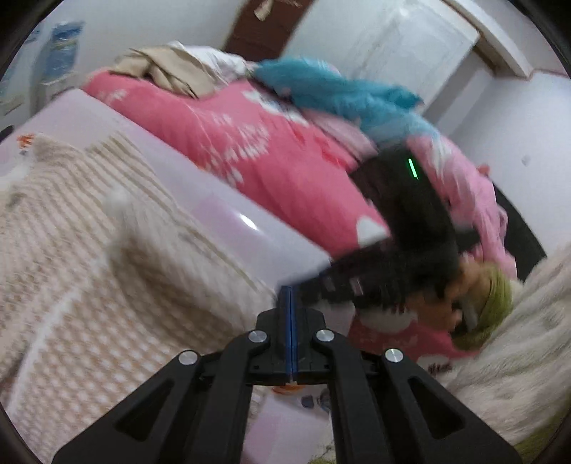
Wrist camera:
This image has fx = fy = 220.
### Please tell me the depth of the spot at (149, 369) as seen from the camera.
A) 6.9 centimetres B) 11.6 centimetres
B

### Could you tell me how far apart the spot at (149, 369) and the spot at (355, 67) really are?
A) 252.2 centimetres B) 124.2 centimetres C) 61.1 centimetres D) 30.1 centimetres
A

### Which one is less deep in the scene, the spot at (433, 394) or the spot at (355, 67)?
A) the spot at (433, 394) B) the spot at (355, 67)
A

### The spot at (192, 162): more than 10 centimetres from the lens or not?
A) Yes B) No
A

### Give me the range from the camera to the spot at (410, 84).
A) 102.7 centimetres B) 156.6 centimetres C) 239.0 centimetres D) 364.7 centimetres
B

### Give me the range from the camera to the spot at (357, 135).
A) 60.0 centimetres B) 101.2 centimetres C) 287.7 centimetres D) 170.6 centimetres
A

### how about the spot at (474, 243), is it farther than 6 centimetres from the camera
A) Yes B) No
A

